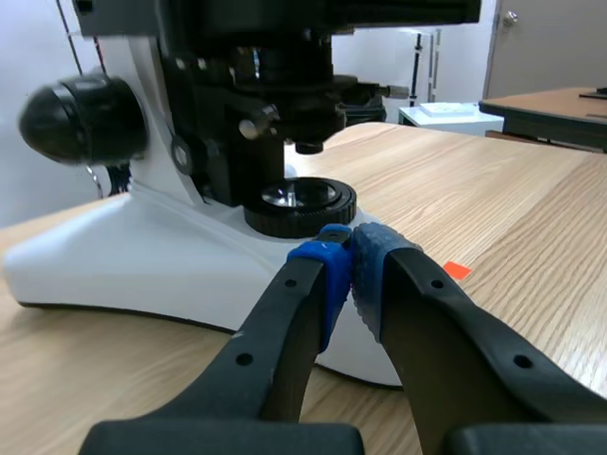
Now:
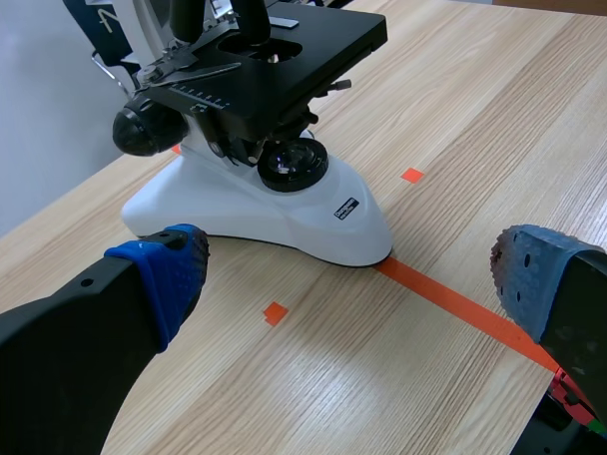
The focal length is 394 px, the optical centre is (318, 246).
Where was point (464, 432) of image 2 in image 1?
out of view
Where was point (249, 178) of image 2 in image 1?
[225, 218]
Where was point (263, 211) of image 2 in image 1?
[239, 267]
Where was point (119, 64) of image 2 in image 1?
hidden
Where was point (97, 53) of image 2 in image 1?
hidden
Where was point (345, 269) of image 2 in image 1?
[369, 392]
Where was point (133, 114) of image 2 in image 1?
[66, 92]
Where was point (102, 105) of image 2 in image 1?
[69, 200]
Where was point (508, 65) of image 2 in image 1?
[540, 180]
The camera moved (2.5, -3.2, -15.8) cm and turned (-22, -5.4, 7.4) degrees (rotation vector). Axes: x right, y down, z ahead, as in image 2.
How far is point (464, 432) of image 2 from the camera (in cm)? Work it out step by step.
Match in image 1: out of view, so can't triangulate
Depth by eye ≈ 26.8 cm
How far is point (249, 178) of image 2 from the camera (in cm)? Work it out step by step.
Match in image 1: (225, 218)
Lens distortion: small
With the camera's turn undone = (225, 218) rotated by (22, 5.4, -7.4) degrees = (243, 67)
Parallax in y = 67 - 178 = -111 px
Pixels from centre = 67 - 246 = -179 px
Depth = (focal length × move down - pixels from centre × move ahead) / parallax = (394 × (-3.2) - (-179) × (-15.8)) / (-111) = (-1260.8 - 2828.2) / (-111) = -4089 / (-111) = 36.8 cm
